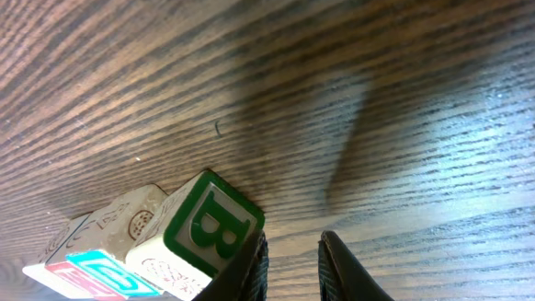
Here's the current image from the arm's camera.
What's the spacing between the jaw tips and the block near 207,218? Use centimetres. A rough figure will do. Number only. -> 3
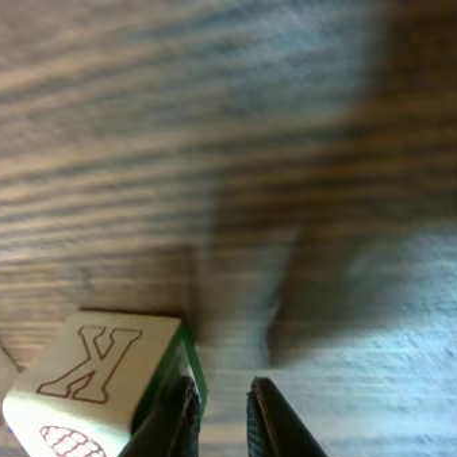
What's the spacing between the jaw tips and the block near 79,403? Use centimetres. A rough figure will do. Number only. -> 3
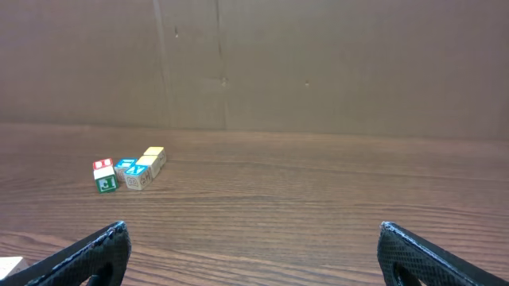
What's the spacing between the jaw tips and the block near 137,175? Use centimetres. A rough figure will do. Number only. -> 38
